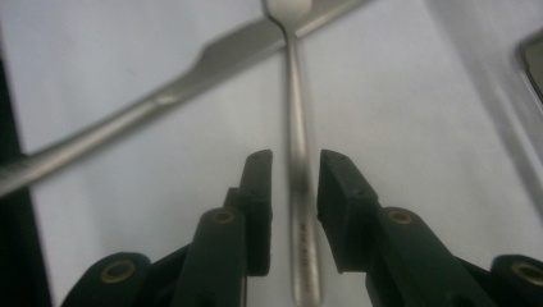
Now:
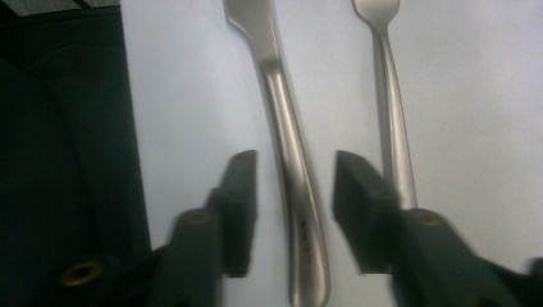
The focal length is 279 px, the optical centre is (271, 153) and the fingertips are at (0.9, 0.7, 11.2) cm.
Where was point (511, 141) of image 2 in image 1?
[391, 129]
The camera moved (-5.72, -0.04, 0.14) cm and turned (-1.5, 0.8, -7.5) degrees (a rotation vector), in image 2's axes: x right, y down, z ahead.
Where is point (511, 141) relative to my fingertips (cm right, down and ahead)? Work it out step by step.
Same point in image 1: (391, 129)
Lens distortion: small
Corrected for the turn = (391, 129) rotated by (1.5, -0.8, 7.5) degrees = (389, 137)
Parallax in x = 389 - 511 = -122 px
Pixels from centre = 389 - 271 = 118 px
Depth = (focal length · move right - pixels from centre · move ahead) / parallax = (279 · (-5.72) - 118 · 0.14) / (-122) = (-1595.88 - 16.52) / (-122) = -1612.4 / (-122) = 13.2 cm
Right of the camera ≈ 11.5 cm
Down from the camera ≈ -0.6 cm
From the fingertips = (right, down, depth) - fingertips = (11.5, -0.6, 13.2) - (0.9, 0.7, 11.2) = (10.6, -1.3, 2.0) cm
Between the fingers? no
